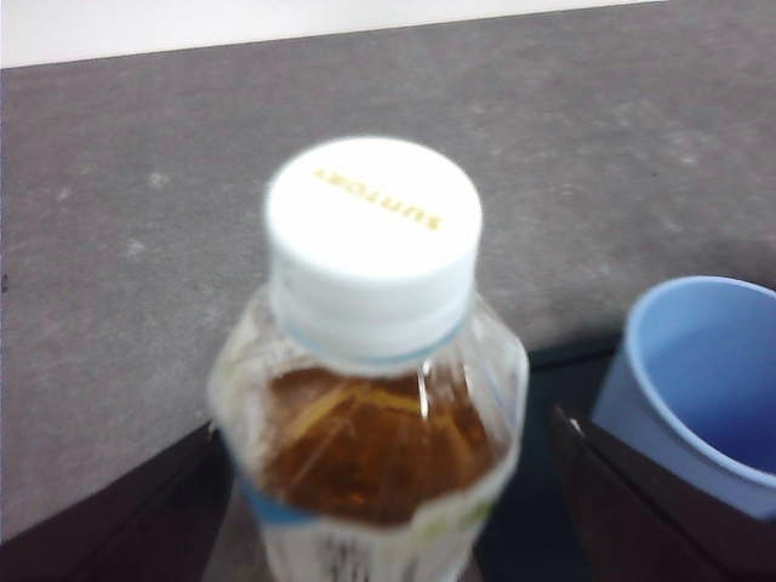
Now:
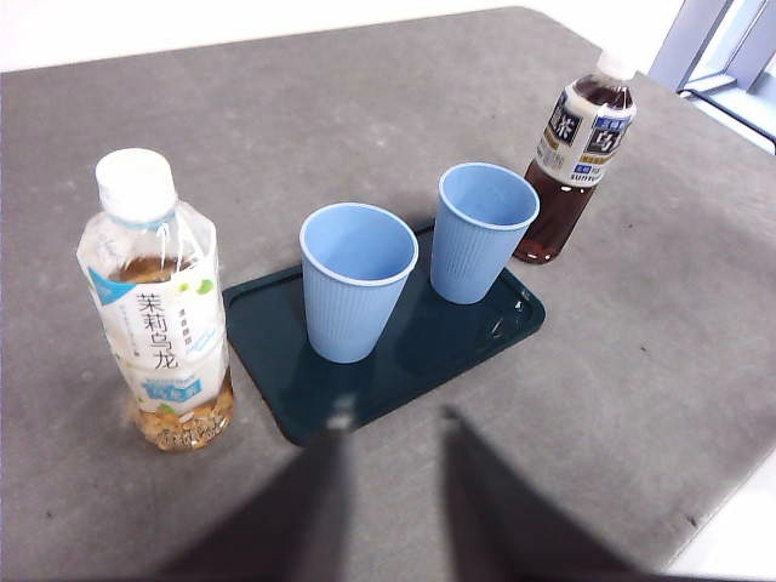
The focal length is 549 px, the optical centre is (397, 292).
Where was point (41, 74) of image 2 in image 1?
[266, 49]
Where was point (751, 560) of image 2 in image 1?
out of view
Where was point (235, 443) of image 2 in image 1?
out of view
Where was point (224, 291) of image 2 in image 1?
hidden
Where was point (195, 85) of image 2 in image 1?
[437, 69]
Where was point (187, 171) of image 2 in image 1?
hidden
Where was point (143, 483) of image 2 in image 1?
out of view
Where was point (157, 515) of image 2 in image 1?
out of view
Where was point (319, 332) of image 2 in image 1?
hidden
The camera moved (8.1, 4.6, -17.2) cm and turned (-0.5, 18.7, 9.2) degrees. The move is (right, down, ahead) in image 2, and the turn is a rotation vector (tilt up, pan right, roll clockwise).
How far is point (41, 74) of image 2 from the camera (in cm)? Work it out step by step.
Same point in image 1: (266, 49)
Lens distortion: small
With the camera's turn undone = (266, 49) rotated by (0.5, -18.7, -9.2) degrees = (5, 47)
Disparity in x = 5 − 41 = -36 px
Pixels from centre = 5 − 397 = -392 px
Depth = (focal length × move right − pixels from centre × move ahead) / disparity = (549 × 8.1 − (-392) × (-17.2)) / (-36) = (4446.9 − 6742.4) / (-36) = -2295.5 / (-36) = 63.8 cm
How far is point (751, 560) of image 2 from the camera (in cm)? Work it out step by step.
Same point in image 1: out of view, so can't triangulate
Depth ≈ 39.5 cm
